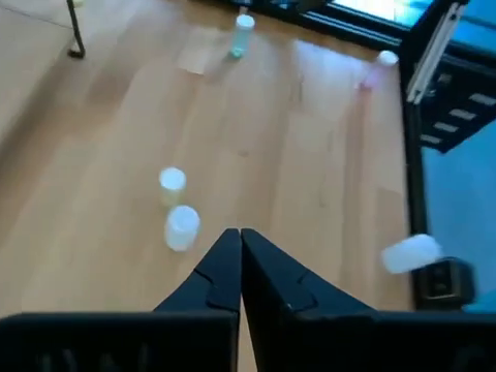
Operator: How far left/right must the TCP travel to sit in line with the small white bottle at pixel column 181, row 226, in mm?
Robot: Left: 36mm.
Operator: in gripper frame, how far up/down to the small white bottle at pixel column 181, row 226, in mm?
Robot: Down: 93mm.
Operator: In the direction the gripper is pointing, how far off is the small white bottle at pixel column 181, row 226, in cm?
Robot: 20.2cm.
